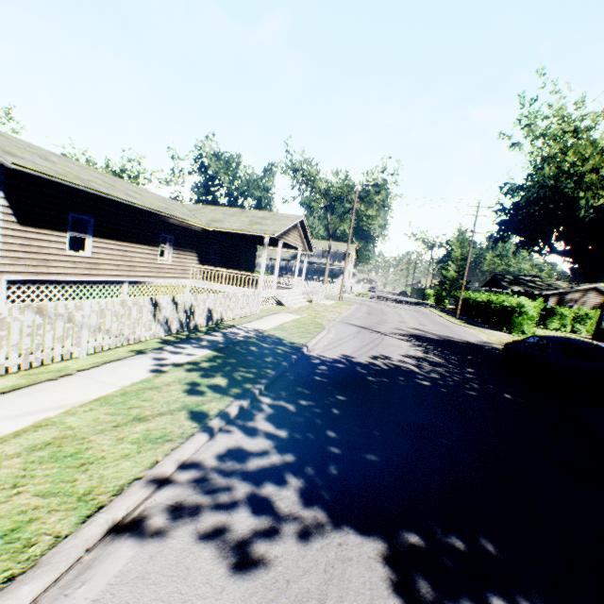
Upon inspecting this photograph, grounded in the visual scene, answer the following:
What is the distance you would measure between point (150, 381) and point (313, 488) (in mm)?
3784

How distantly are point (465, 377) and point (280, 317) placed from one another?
8948 millimetres

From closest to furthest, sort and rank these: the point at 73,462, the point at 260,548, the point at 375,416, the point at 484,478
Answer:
the point at 260,548
the point at 73,462
the point at 484,478
the point at 375,416

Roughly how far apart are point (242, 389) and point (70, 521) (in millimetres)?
3493

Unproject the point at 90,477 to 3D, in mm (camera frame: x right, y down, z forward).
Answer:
(-2277, 1882, 3246)

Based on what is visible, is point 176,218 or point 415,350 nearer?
point 415,350

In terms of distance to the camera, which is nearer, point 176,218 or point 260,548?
point 260,548

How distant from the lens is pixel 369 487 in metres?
3.88

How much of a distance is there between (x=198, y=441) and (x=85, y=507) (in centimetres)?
143

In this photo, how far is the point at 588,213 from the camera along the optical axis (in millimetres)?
49406

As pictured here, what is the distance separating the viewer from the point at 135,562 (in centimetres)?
254

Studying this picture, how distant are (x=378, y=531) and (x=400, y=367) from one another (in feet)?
23.1

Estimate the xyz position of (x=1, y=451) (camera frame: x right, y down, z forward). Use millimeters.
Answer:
(-3414, 1699, 3430)

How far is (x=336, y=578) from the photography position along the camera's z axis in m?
2.64

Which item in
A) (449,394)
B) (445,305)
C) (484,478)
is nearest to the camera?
(484,478)

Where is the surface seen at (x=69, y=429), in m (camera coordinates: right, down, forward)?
(-3.08, 1.69, 3.99)

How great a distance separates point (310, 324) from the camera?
592 inches

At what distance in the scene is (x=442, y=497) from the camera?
3879 millimetres

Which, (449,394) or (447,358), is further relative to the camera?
(447,358)

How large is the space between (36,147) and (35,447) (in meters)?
16.4

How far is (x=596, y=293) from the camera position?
132 feet

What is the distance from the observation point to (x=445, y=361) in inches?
455

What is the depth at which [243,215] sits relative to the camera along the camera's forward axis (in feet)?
70.9
